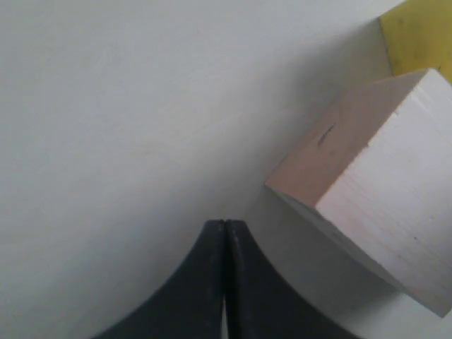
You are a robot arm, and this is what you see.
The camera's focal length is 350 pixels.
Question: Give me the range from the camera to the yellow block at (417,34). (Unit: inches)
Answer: 8.0 in

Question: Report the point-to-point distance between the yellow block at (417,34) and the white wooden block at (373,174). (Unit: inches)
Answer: 4.2 in

